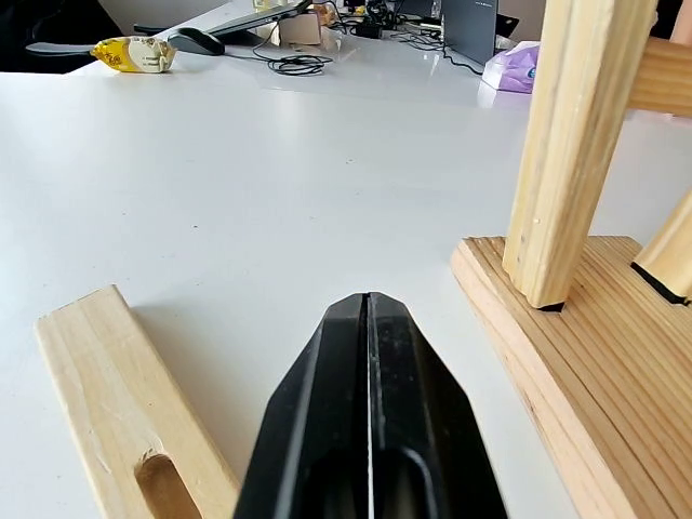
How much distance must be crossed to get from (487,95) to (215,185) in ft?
1.800

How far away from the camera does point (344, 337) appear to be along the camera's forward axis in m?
0.073

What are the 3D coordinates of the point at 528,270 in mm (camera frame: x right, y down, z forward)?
(83, -5, 161)

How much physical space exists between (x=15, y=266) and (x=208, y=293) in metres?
0.108

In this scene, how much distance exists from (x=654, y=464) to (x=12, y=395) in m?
0.250

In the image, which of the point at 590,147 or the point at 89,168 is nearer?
the point at 590,147

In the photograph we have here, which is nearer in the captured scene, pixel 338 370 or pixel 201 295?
pixel 338 370

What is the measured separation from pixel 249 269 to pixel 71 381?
3.85 inches

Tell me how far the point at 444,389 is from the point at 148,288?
178 millimetres

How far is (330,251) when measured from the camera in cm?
22.1

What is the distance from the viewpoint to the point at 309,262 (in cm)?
21.1

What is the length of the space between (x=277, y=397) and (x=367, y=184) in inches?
10.32

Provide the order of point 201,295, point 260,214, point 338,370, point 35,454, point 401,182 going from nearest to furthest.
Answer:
point 338,370, point 35,454, point 201,295, point 260,214, point 401,182

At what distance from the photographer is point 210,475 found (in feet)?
0.348

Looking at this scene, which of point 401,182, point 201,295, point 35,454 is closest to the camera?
point 35,454

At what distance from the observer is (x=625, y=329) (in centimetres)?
16.4

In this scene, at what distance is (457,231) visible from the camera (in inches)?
10.03

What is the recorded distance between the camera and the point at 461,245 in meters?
0.207

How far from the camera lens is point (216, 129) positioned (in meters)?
0.354

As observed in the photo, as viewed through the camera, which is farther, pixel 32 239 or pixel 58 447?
pixel 32 239

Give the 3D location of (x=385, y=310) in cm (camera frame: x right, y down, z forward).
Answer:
(0.7, 0.7, 8.0)

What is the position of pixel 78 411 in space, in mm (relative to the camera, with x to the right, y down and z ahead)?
(-99, 46, 117)

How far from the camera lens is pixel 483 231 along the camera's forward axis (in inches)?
10.19
